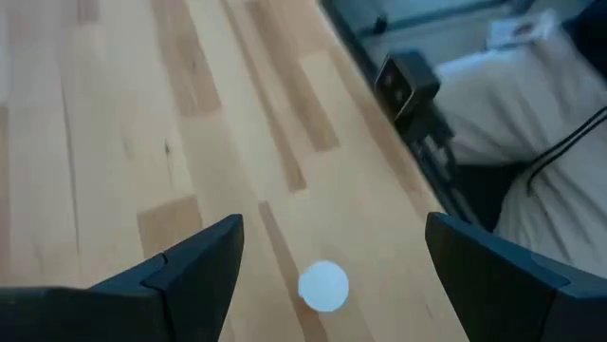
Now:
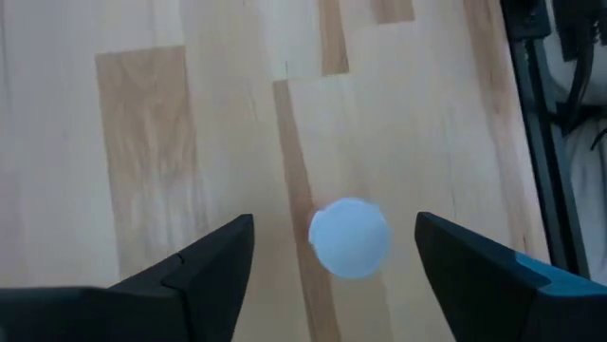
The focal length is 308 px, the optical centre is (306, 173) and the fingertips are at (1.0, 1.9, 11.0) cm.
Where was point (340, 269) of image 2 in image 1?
[322, 305]
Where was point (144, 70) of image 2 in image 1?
[171, 218]
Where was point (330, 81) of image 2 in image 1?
[295, 195]
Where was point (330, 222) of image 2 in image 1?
[310, 277]
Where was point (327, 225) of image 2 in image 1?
[308, 279]
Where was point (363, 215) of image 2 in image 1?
[329, 267]
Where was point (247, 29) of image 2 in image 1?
[235, 175]
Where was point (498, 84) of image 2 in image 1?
[407, 171]
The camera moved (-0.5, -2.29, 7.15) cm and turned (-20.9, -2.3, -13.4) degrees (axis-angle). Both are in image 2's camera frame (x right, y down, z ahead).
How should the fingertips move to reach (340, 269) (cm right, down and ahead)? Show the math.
In image 1: (322, 305)
Lens distortion: small
With the camera's turn undone = (322, 305) rotated by (20.9, 2.3, 13.4) degrees = (317, 188)
Disparity in y = 188 - 269 = -81 px
Pixels from centre = 188 - 173 = 15 px
Depth = (focal length * move down - pixels from centre * move ahead) / disparity = (308 * (-2.29) - 15 * 7.15) / (-81) = (-705.32 - 107.25) / (-81) = -812.57 / (-81) = 10.0 cm
Right of the camera = (x - centre x) * depth / focal length = (340 - 306) * 10.0 / 308 = 1.1 cm
Down from the camera = (y - centre y) * depth / focal length = (269 - 173) * 10.0 / 308 = 3.1 cm
From the fingertips = (right, down, depth) - fingertips = (1.1, 3.1, 10.0) - (1.0, 1.9, 11.0) = (0.1, 1.2, -1.0) cm
Is that point where the fingertips would close? yes
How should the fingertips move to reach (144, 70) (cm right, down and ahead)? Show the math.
In image 1: (171, 218)
Lens distortion: small
With the camera's turn undone = (171, 218) rotated by (20.9, 2.3, 13.4) degrees = (188, 73)
Disparity in x = 188 - 144 = 44 px
Pixels from centre = 188 - 306 = -118 px
Depth = (focal length * move right - pixels from centre * move ahead) / disparity = (308 * (-0.5) - (-118) * 7.15) / 44 = (-154 - (-843.7)) / 44 = 689.7 / 44 = 15.7 cm
Right of the camera = (x - centre x) * depth / focal length = (144 - 306) * 15.7 / 308 = -8.3 cm
Down from the camera = (y - centre y) * depth / focal length = (70 - 173) * 15.7 / 308 = -5.3 cm
From the fingertips = (right, down, depth) - fingertips = (-8.3, -5.3, 15.7) - (1.0, 1.9, 11.0) = (-9.3, -7.2, 4.7) cm
Is that point where the fingertips would close? no
